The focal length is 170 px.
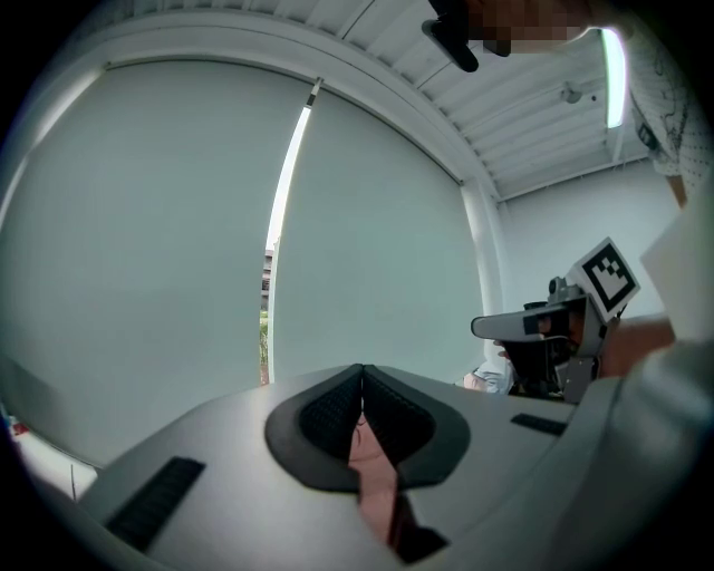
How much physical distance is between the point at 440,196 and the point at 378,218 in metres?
0.850

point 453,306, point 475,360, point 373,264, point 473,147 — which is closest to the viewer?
point 373,264

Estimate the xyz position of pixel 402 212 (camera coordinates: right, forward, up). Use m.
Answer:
(0.250, 0.916, 0.416)

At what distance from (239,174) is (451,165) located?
6.288ft

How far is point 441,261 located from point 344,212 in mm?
745

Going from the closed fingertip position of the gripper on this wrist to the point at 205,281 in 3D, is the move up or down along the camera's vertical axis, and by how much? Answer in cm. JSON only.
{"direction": "up", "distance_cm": 6.1}

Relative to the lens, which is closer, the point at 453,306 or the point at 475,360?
the point at 453,306

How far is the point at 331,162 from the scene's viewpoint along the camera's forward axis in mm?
695

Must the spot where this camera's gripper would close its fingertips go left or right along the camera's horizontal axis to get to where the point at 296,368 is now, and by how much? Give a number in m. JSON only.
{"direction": "left", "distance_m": 0.214}

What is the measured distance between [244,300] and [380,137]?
128.6cm

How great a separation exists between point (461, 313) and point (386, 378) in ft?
4.281

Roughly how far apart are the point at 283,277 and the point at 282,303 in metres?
0.088

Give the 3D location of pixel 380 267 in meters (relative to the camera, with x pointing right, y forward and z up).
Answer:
(0.101, 0.762, 0.078)

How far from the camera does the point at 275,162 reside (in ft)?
1.785

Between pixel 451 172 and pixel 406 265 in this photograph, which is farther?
pixel 451 172

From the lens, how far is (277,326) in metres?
0.494

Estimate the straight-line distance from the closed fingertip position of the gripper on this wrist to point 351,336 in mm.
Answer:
544

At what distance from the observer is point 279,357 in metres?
0.481

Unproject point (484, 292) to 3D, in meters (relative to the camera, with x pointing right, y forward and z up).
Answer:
(1.207, 1.400, -0.083)

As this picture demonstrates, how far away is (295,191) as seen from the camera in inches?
22.90

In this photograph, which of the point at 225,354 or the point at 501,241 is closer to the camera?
the point at 225,354

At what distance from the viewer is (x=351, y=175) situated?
2.462ft

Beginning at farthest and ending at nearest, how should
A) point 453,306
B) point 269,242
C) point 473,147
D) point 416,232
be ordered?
1. point 473,147
2. point 453,306
3. point 416,232
4. point 269,242

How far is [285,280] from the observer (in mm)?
528

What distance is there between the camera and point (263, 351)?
46.1 cm

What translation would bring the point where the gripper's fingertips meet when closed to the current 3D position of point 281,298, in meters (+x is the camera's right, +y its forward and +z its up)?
(-0.256, 0.404, 0.008)

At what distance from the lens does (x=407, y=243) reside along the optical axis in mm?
895
